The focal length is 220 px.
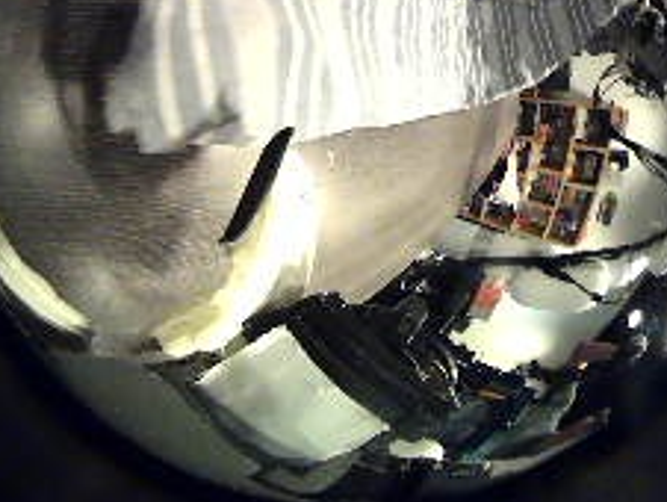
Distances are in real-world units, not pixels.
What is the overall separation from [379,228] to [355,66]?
0.174 m

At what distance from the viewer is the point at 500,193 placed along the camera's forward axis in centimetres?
143.1

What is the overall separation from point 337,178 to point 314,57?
0.098 m

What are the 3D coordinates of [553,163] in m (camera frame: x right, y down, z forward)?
(2.242, -0.497, 1.623)

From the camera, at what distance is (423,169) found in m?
0.254

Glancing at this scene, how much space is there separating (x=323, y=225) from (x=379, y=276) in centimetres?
14.6

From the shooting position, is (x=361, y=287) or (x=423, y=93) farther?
(x=361, y=287)

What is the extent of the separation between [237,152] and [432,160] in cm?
23.8

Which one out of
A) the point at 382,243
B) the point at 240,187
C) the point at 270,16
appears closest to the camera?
the point at 270,16

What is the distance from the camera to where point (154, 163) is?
0.096m

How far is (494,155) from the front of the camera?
19.26 inches

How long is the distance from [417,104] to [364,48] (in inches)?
3.41

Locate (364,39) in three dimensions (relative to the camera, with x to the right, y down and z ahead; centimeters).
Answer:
(1.9, -12.8, 9.6)

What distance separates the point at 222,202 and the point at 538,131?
2519 millimetres

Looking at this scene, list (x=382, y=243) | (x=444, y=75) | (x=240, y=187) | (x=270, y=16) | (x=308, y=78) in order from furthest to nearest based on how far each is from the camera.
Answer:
1. (x=382, y=243)
2. (x=444, y=75)
3. (x=240, y=187)
4. (x=308, y=78)
5. (x=270, y=16)

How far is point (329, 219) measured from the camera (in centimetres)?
19.4

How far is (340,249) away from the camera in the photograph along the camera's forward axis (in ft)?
0.747

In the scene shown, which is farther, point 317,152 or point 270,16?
point 317,152

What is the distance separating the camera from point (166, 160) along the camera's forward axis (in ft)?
0.324

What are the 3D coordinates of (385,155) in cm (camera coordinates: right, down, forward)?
(4.8, -8.5, 19.4)

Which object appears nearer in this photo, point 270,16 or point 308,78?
point 270,16

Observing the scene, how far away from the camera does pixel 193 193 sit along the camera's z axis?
11.8 cm

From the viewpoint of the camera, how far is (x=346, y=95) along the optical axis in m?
0.116
